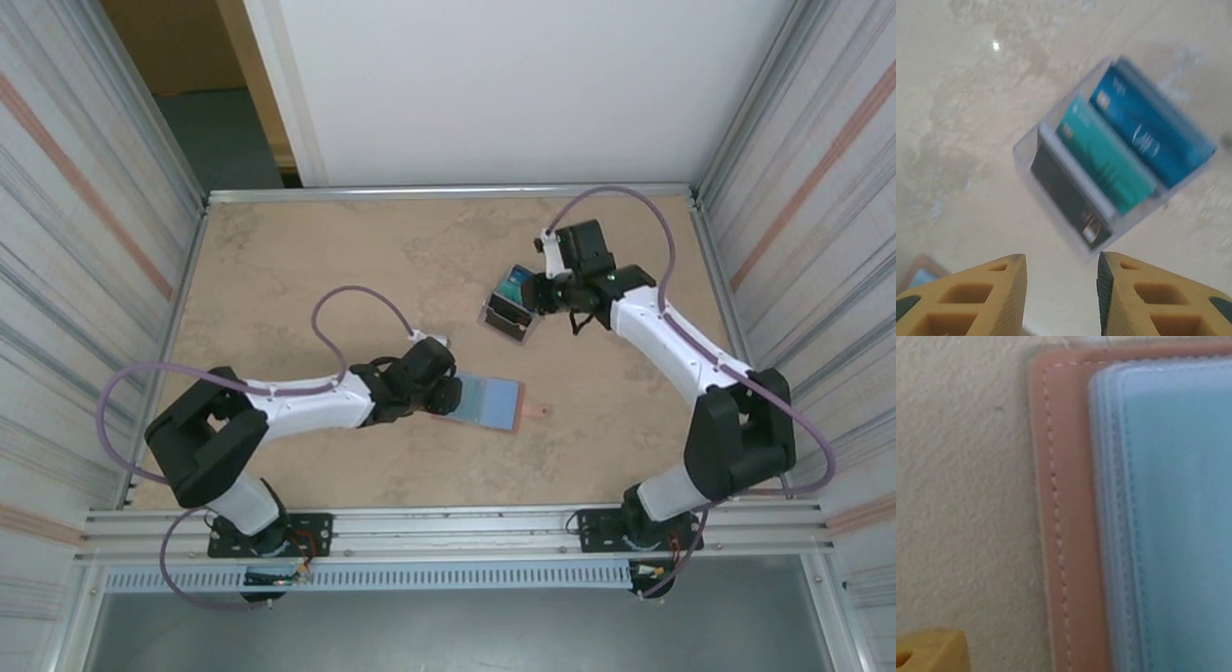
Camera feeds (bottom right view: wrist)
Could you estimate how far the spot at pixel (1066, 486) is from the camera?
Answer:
5.0 in.
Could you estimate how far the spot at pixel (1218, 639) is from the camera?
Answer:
4.7 in.
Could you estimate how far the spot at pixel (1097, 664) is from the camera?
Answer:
5.0 in.
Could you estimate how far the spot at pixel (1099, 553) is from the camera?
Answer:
5.0 in.
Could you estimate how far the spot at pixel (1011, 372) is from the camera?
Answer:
4.9 in.
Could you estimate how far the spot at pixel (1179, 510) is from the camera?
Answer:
4.7 in.
